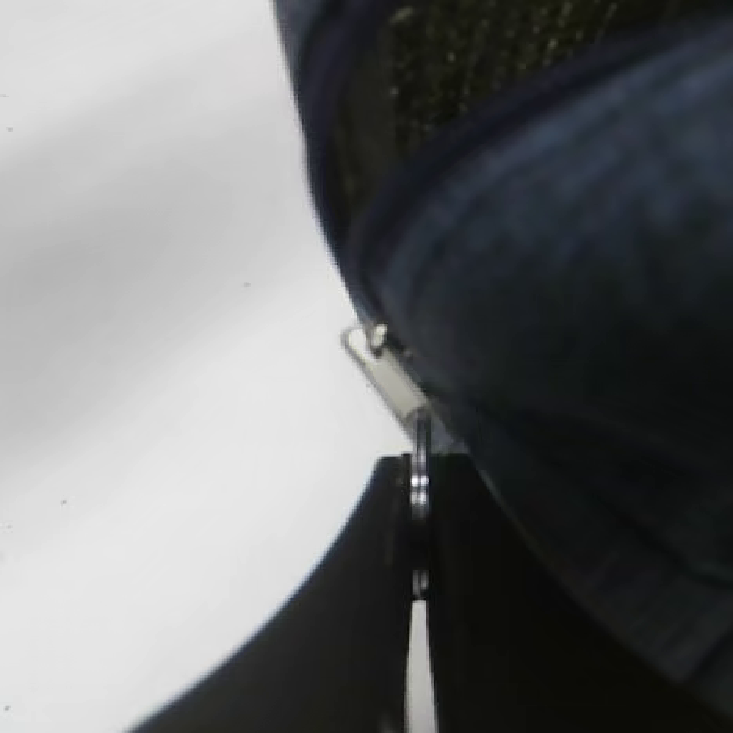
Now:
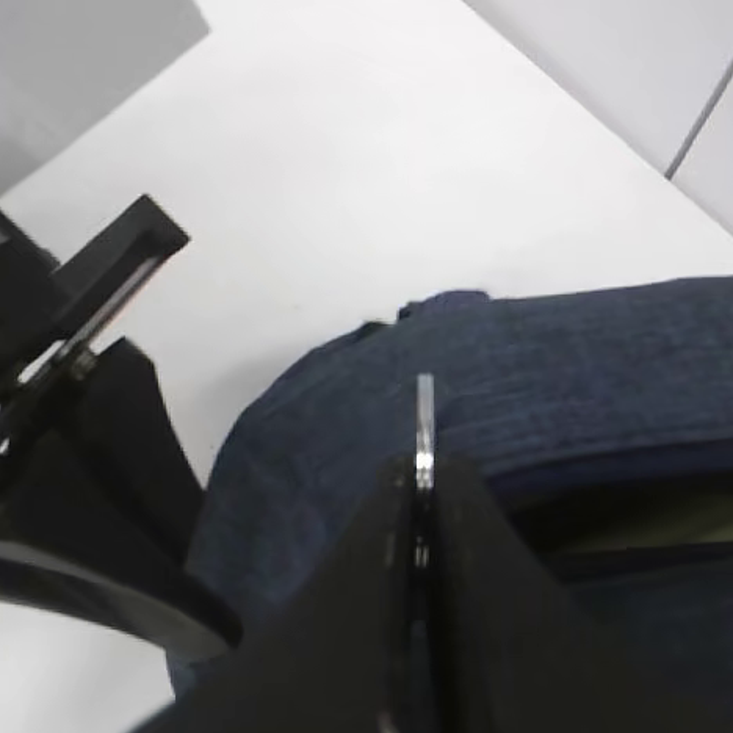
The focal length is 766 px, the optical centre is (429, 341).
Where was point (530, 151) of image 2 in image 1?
out of view
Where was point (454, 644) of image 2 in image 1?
on the gripper
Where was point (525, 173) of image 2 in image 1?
out of view
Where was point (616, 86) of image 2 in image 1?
out of view
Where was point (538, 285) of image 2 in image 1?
out of view
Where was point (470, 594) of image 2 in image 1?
on the gripper
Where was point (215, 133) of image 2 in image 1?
out of view
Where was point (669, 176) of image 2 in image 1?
out of view
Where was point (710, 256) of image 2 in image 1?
out of view
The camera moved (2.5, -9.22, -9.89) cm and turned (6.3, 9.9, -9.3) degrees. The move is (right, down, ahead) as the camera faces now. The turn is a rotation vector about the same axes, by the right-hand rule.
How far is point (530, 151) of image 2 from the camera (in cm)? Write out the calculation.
In image 1: out of view, so can't triangulate
Estimated depth ≈ 51.8 cm
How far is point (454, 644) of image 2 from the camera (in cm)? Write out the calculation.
In image 1: it moves with the camera, so can't triangulate
Estimated depth ≈ 7.4 cm
